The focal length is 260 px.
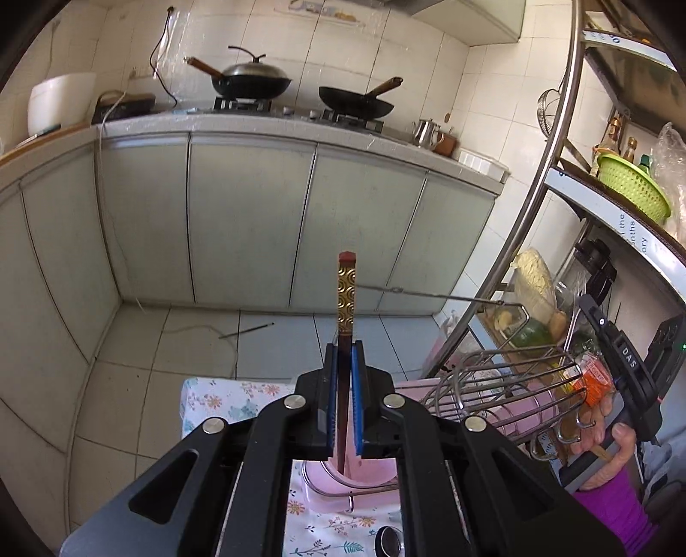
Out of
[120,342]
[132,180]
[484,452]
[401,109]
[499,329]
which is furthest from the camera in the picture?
[401,109]

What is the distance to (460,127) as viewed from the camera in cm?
114.9

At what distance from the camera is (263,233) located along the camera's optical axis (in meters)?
0.854

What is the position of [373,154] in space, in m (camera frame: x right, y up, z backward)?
(0.095, 0.408, -0.767)

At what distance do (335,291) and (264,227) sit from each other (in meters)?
0.398

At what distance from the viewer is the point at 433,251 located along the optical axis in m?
1.061

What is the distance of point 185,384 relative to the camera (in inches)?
12.14

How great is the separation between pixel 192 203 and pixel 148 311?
55.4 cm

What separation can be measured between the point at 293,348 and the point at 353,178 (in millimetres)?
669

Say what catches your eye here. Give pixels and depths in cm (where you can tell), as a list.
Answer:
- green basket [633,189]
- pink cup [347,476]: 14.1 cm
- spoon [388,542]
- floral tablecloth [223,399]: 29.9 cm
- steel shelf post [532,202]: 43.4 cm
- wire rack [493,381]

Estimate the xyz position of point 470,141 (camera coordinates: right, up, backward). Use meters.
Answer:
(0.644, 0.719, -1.090)

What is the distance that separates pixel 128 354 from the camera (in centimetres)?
72.2

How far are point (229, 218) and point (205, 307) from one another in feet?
1.515

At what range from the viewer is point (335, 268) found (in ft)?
3.316

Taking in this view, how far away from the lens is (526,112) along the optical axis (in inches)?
28.80

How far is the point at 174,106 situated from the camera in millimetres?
875

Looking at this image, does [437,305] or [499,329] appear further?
[437,305]

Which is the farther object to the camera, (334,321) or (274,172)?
(334,321)
